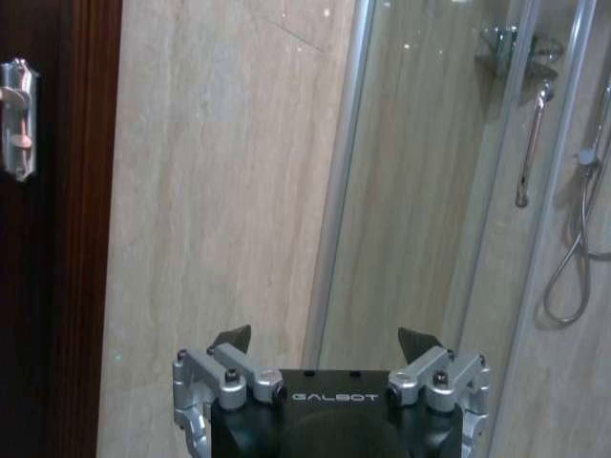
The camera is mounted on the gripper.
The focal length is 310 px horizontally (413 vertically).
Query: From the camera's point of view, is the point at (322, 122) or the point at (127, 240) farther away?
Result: The point at (322, 122) lies farther out.
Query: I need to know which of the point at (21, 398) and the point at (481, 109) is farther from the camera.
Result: That's the point at (481, 109).
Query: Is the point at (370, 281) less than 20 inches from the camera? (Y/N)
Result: N
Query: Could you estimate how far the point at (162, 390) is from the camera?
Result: 27.1 inches, roughly.
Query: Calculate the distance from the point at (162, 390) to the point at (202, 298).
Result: About 6.9 inches.
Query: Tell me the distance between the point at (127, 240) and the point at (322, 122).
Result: Somewhere around 19.9 inches.
